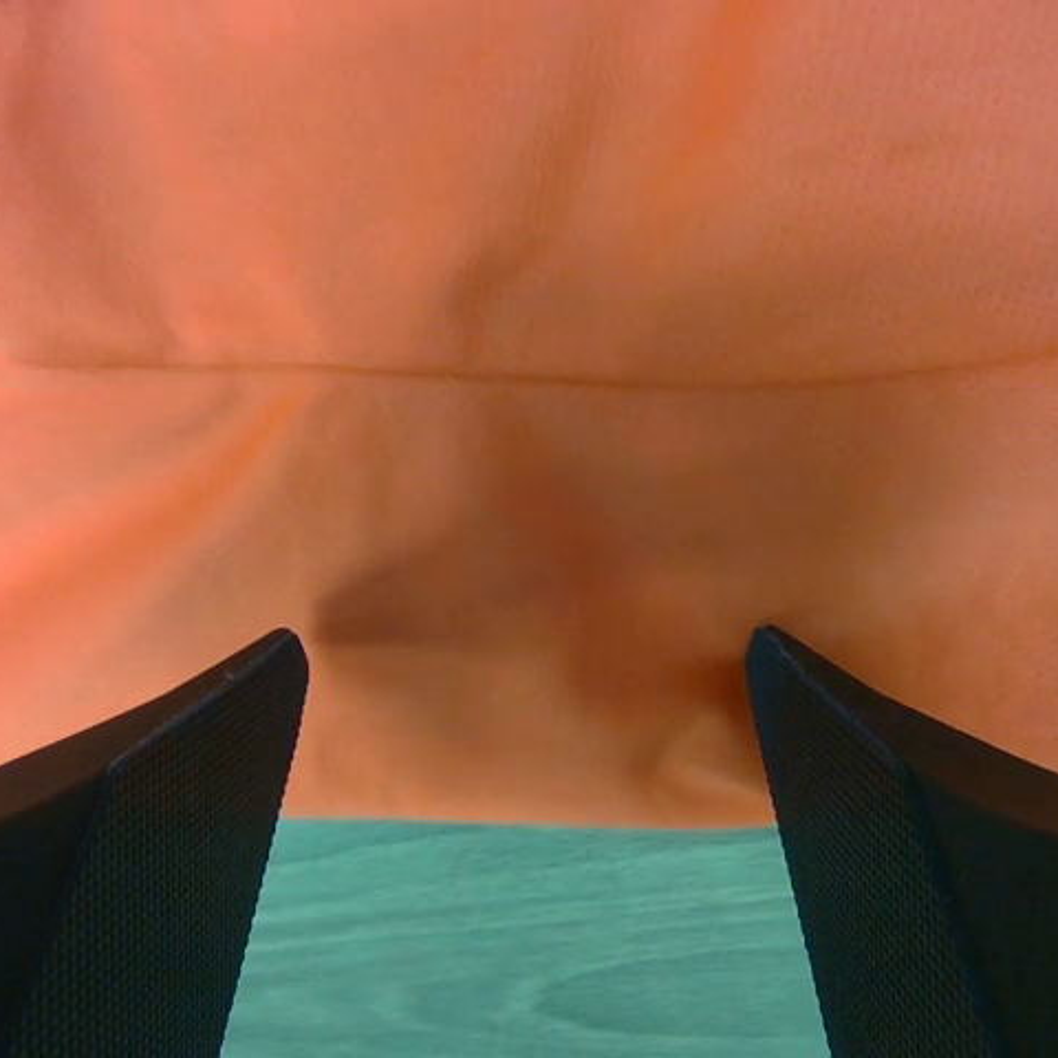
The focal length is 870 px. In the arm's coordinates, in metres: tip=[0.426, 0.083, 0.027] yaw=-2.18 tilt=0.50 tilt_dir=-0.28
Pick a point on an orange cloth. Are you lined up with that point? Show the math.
Orange cloth: at (519, 351)
Going straight down, the gripper lands at: (532, 621)
Gap right in the image ≈ -0.001 m
Gap up in the image ≈ 0.049 m
Image right, in the arm's axes = (cos(yaw), sin(yaw)) = (cos(-2.18), sin(-2.18)) = (-0.572, -0.820)
Image up, in the arm's axes = (-sin(yaw), cos(yaw)) = (0.820, -0.572)
Move = gap right * image right + gap up * image up = -0.001 * (-0.572, -0.820) + 0.049 * (0.820, -0.572) = (0.041, -0.027) m
Target = tip + move = (0.426, 0.083) + (0.041, -0.027) = (0.467, 0.056) m
Length of the move = sqrt(0.041^2 + (-0.027)^2) = 0.049 m
Lined up (within 0.02 m)? 0.049 >= 0.02, so no
